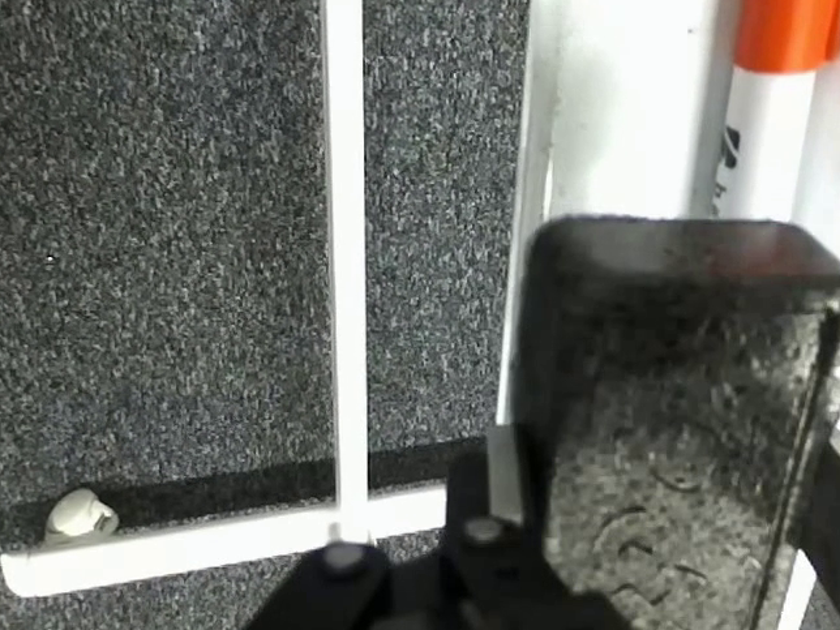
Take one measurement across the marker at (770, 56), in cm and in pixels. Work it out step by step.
True size ≈ 1.7 cm
Endpoints: (736, 51), (823, 64)
Size in the image = √((823 − 736)² + (64 − 51)²) = 88 px
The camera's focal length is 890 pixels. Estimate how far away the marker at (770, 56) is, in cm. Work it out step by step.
Distance from the camera = focal length × true size / size in the image = 890 × 1.7 / 88 = 17.2 cm
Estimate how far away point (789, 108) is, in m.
0.179
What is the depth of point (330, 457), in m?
1.166
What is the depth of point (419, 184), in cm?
101.5
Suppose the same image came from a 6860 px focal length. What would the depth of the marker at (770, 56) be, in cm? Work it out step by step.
Distance from the camera = focal length × true size / size in the image = 6860 × 1.7 / 88 = 132.5 cm
